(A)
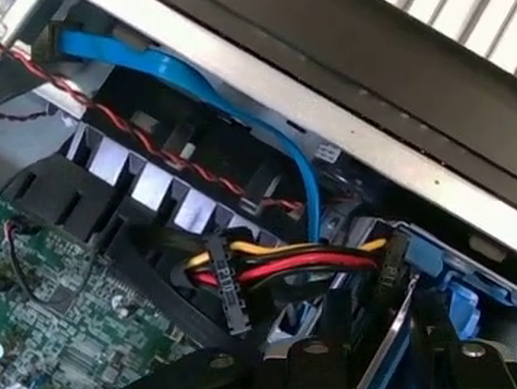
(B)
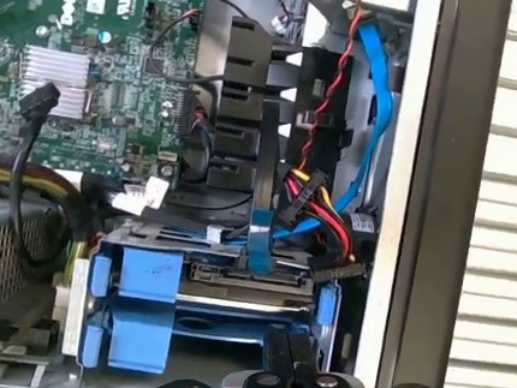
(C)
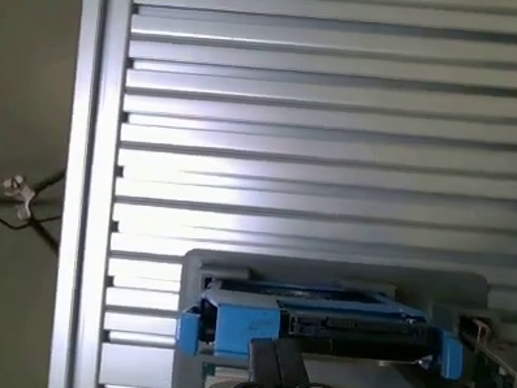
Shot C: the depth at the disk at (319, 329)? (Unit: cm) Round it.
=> 21
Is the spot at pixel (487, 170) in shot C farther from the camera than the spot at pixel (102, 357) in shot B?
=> Yes.
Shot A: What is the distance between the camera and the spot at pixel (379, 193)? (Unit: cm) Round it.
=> 18
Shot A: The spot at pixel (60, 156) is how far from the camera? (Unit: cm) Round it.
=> 24
